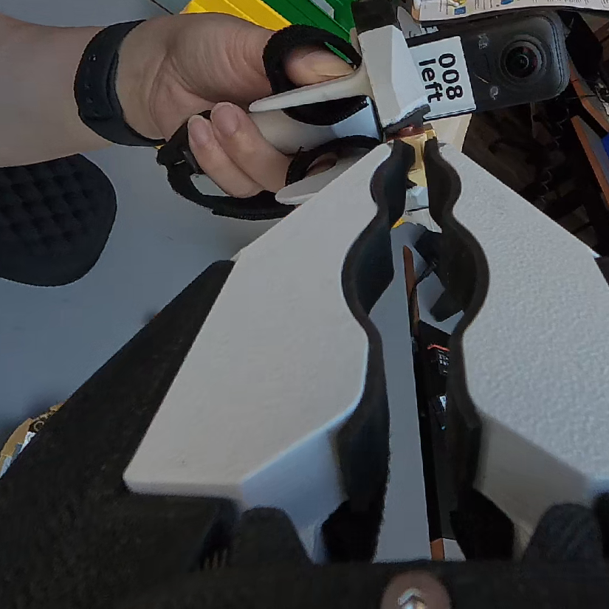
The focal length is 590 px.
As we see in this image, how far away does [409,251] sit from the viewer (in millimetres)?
835

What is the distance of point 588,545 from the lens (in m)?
0.059

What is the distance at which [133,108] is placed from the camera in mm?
303

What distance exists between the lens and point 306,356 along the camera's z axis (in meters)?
0.082

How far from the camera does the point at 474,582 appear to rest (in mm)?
55

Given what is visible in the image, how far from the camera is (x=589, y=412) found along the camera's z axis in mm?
69
